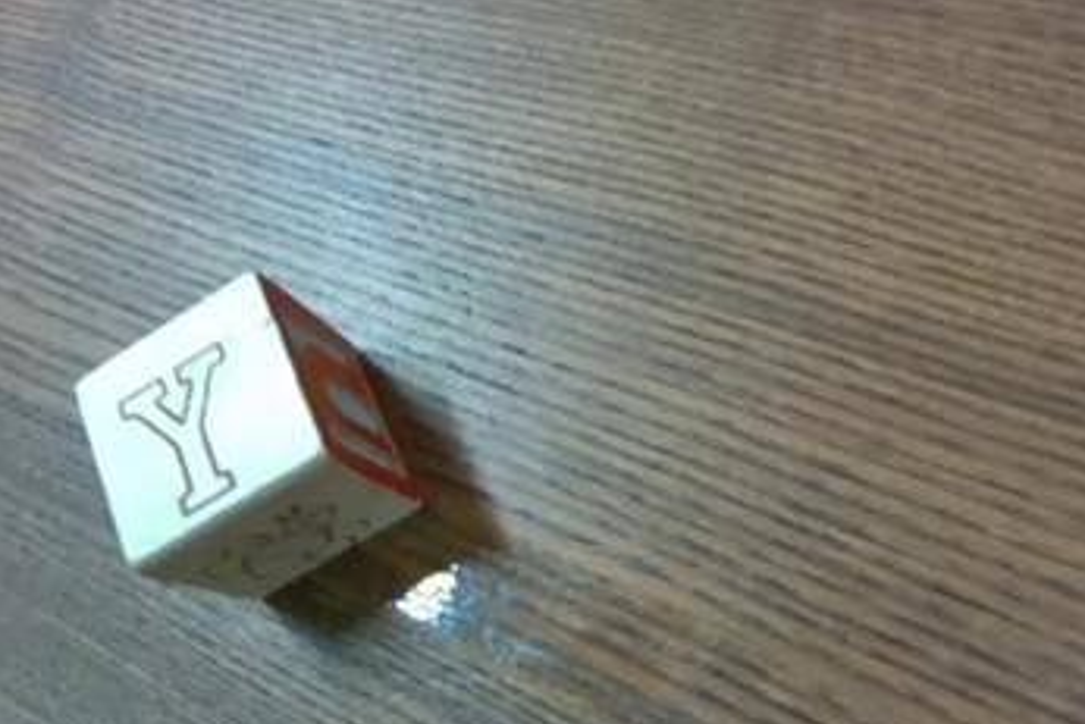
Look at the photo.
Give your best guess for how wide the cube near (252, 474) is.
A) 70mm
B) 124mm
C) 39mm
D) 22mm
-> C) 39mm
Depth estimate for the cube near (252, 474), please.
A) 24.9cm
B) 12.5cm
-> B) 12.5cm
